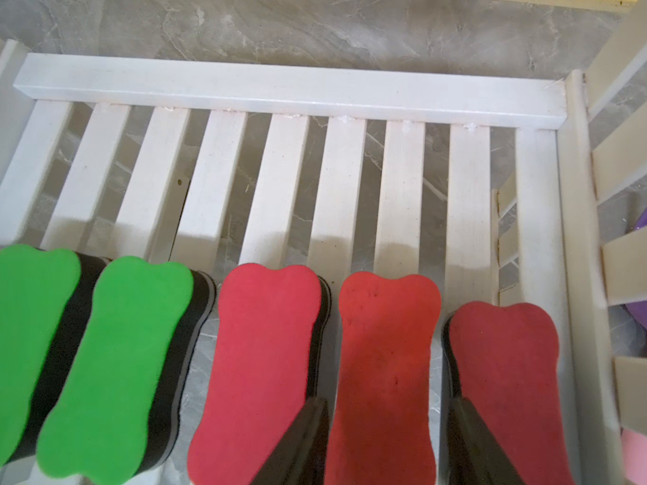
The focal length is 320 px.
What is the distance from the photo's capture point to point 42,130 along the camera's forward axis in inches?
7.57

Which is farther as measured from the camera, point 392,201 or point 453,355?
point 392,201

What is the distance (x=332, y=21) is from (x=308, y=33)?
3.1 centimetres

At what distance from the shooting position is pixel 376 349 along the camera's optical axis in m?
0.112

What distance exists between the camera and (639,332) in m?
0.216

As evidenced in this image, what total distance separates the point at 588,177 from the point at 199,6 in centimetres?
43.0

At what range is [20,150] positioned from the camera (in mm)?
191

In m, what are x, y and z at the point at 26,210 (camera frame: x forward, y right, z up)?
(0.181, -0.138, 0.015)

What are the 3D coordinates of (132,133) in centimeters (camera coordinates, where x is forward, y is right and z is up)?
(18.8, -9.8, 5.4)

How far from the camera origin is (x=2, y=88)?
0.614 feet

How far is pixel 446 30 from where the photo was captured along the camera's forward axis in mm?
322

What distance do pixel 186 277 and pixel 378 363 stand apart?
79 mm

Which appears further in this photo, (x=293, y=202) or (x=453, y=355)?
(x=293, y=202)

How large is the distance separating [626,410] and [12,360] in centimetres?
21.3

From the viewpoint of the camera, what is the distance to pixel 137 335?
0.132 metres

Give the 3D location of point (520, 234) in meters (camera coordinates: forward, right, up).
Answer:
(0.131, 0.088, 0.003)

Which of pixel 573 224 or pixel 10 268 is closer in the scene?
pixel 573 224

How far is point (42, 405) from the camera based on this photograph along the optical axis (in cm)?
13.4

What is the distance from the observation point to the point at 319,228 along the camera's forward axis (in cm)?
14.9

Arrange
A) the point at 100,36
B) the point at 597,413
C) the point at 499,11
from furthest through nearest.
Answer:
the point at 100,36 → the point at 499,11 → the point at 597,413

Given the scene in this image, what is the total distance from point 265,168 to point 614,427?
0.557ft

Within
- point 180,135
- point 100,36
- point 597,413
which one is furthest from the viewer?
point 100,36

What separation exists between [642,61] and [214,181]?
0.183 metres
